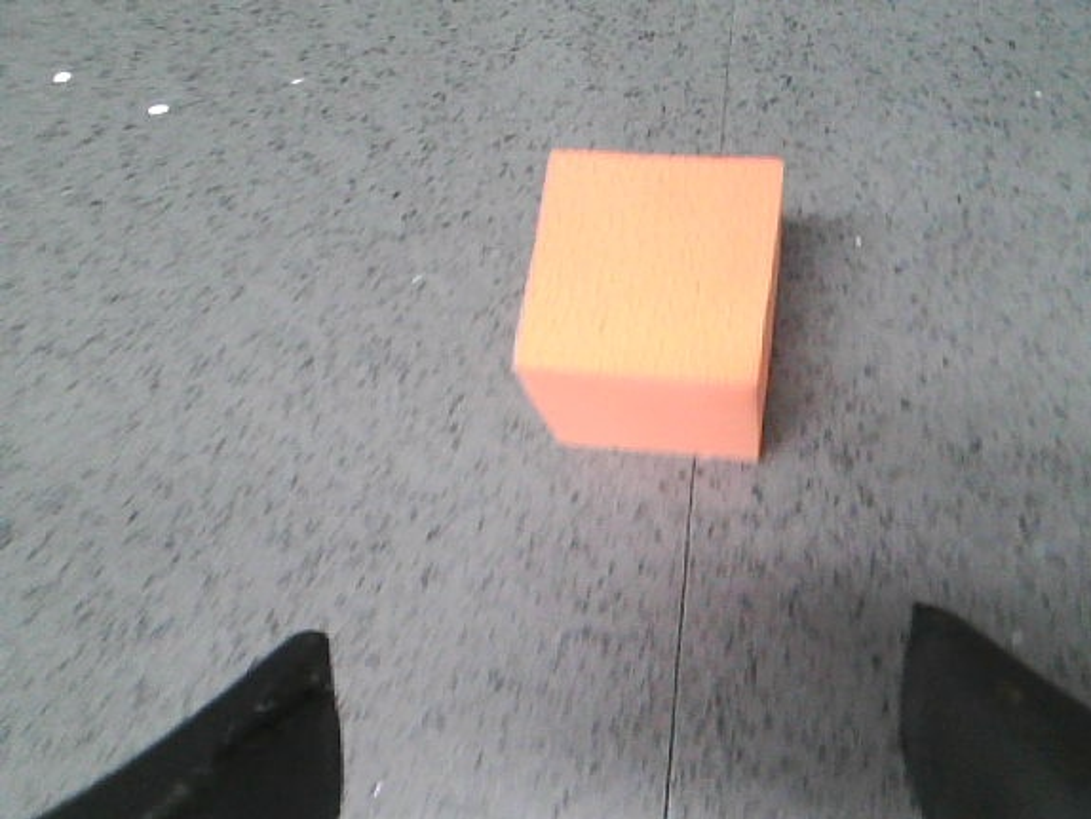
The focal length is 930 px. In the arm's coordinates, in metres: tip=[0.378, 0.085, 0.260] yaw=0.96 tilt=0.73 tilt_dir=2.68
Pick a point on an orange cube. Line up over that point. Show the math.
Orange cube: at (654, 301)
Where the gripper would land: (698, 745)
Error right in the image ≈ -0.002 m
Error up in the image ≈ 0.100 m
Image right, in the arm's axes = (cos(yaw), sin(yaw)) = (cos(0.96), sin(0.96)) = (0.574, 0.819)
Image up, in the arm's axes = (-sin(yaw), cos(yaw)) = (-0.819, 0.574)
Move = error right × image right + error up × image up = -0.002 × (0.574, 0.819) + 0.100 × (-0.819, 0.574) = (-0.083, 0.056) m
Target = tip + move = (0.378, 0.085) + (-0.083, 0.056) = (0.295, 0.141) m
Distance to move = √((-0.083)² + 0.056²) = 0.100 m
Already lined up (within 0.02 m)? 0.100 ≥ 0.02, so no
